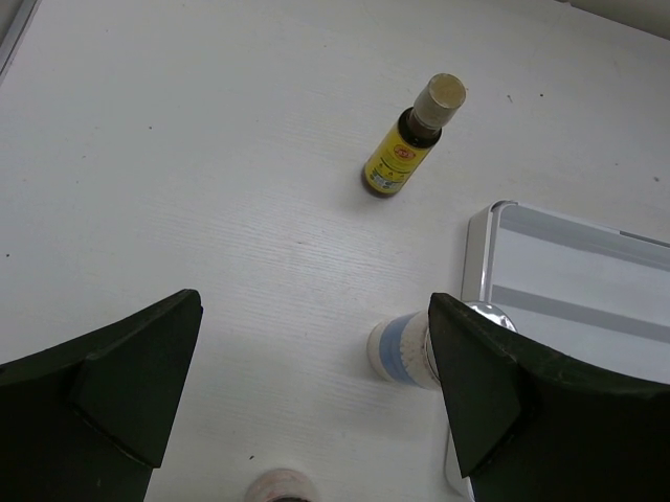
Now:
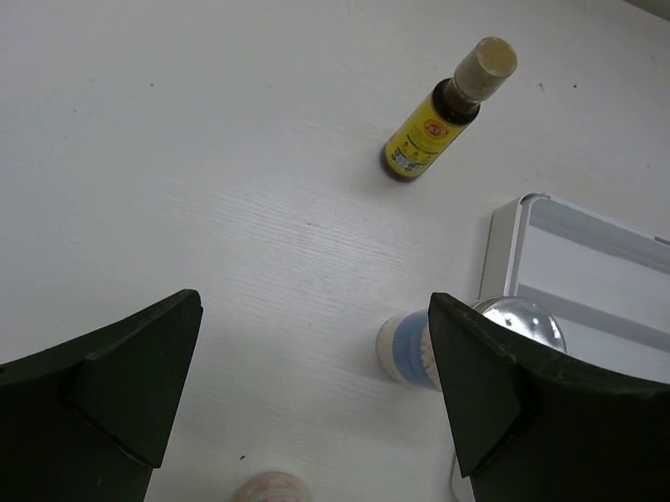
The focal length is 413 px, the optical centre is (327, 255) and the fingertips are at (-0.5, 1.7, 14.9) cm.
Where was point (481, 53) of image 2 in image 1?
[432, 89]
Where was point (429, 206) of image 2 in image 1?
[409, 218]
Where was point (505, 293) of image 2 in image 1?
[481, 295]
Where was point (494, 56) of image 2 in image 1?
[444, 91]
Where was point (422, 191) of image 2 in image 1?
[402, 205]
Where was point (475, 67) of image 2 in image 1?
[429, 100]
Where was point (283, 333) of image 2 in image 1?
[281, 343]
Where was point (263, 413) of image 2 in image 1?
[267, 416]
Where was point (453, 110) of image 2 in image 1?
[417, 136]
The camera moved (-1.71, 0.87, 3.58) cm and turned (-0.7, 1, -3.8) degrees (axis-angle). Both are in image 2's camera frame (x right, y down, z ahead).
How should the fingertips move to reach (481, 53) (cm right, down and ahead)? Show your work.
Same point in image 1: (432, 89)
Lens distortion: small
Corrected for the turn = (432, 89) rotated by (0.7, -1, 3.8) degrees = (436, 91)
Disparity in x = 436 - 481 = -45 px
Pixels from centre = 436 - 327 = 109 px
Depth = (focal length * move right - pixels from centre * move ahead) / disparity = (413 * (-1.71) - 109 * 3.58) / (-45) = (-706.23 - 390.22) / (-45) = -1096.45 / (-45) = 24.4 cm
Right of the camera: about 9.2 cm
Down from the camera: about -12.1 cm
Offset = (right, down, depth) - fingertips = (9.2, -12.1, 24.4) - (-0.5, 1.7, 14.9) = (9.7, -13.8, 9.5) cm
Would the fingertips close on that exact spot? no
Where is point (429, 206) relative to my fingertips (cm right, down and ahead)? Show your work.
Same point in image 1: (409, 218)
Lens distortion: small
Corrected for the turn = (409, 218) rotated by (0.7, -1, 3.8) degrees = (404, 218)
Disparity in x = 404 - 429 = -25 px
Pixels from centre = 404 - 327 = 77 px
Depth = (focal length * move right - pixels from centre * move ahead) / disparity = (413 * (-1.71) - 77 * 3.58) / (-25) = (-706.23 - 275.66) / (-25) = -981.89 / (-25) = 39.3 cm
Right of the camera = (x - centre x) * depth / focal length = (429 - 327) * 39.3 / 413 = 9.7 cm
Down from the camera = (y - centre y) * depth / focal length = (206 - 255) * 39.3 / 413 = -4.7 cm
Offset = (right, down, depth) - fingertips = (9.7, -4.7, 39.3) - (-0.5, 1.7, 14.9) = (10.2, -6.4, 24.4) cm
Would the fingertips close on that exact spot? no
